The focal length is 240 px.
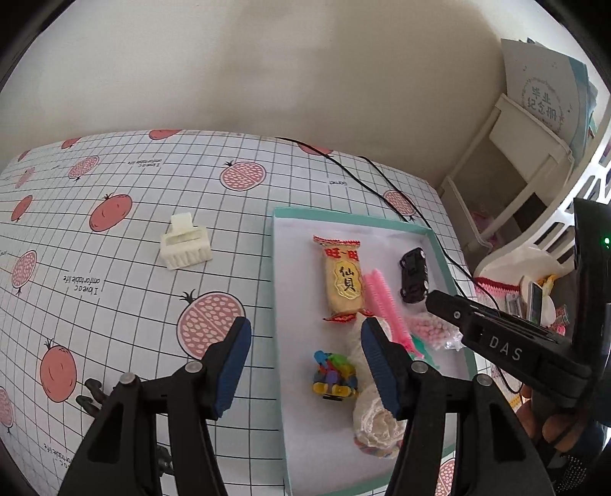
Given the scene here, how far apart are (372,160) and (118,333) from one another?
22.13 inches

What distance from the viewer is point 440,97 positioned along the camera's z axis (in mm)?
335

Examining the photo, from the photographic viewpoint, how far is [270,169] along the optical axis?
0.333 metres

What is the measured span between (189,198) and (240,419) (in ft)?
0.852

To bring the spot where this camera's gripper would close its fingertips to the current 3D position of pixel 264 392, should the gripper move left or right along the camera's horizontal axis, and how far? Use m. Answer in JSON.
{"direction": "left", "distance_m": 0.035}

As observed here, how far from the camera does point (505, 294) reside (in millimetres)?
335

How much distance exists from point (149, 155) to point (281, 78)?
27.6 centimetres

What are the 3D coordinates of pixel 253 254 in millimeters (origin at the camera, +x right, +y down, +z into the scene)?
(-56, -9, 251)

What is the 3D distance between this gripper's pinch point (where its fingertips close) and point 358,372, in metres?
0.073

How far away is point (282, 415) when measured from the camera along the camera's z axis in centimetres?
15.1

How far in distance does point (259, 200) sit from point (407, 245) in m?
0.215

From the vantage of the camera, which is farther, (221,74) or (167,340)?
(221,74)

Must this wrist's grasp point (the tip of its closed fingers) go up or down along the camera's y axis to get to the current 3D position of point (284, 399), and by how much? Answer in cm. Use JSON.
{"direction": "down", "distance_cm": 8.5}

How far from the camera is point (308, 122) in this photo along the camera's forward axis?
0.424 m

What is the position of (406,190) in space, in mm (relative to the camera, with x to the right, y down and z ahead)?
(189, -135, 397)

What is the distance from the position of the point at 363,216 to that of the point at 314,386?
203 millimetres

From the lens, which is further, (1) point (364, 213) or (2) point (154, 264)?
(1) point (364, 213)

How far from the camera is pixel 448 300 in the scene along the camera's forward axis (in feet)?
0.490

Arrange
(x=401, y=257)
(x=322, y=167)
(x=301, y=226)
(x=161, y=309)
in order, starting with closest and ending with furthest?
(x=161, y=309) < (x=301, y=226) < (x=401, y=257) < (x=322, y=167)

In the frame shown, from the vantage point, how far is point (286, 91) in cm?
36.5

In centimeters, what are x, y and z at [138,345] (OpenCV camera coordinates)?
(-15.5, 7.7, 17.0)

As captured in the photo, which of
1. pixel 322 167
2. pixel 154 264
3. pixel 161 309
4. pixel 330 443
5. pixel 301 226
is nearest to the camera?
pixel 330 443

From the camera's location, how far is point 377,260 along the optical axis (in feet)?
0.935

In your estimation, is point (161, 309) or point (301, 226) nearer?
point (161, 309)

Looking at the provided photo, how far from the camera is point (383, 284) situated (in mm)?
234

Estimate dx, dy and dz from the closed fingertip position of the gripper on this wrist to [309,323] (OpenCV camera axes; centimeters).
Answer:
(0.5, 2.4, 9.2)

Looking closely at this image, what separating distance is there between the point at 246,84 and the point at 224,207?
0.930 ft
